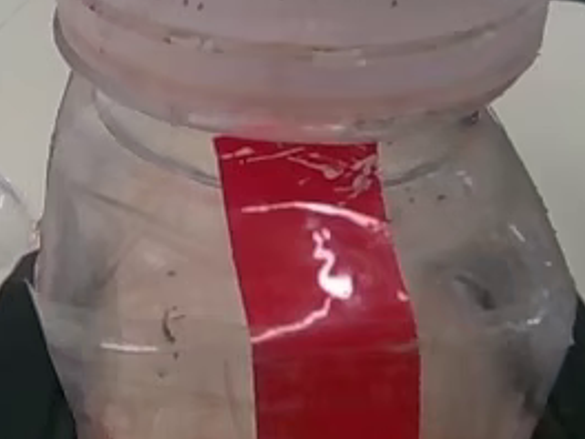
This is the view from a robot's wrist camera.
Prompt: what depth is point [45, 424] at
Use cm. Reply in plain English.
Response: The estimated depth of point [45, 424] from the camera is 6.1 cm.

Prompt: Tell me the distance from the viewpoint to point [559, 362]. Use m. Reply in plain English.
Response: The camera is separated from point [559, 362] by 0.068 m.

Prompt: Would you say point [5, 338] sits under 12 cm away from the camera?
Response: Yes

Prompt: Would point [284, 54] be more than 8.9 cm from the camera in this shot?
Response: No

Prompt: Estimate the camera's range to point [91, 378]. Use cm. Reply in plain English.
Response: The z-distance from the camera to point [91, 378] is 6.3 cm.

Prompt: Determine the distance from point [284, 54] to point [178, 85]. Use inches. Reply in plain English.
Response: The direct distance between point [284, 54] and point [178, 85] works out to 0.3 in.

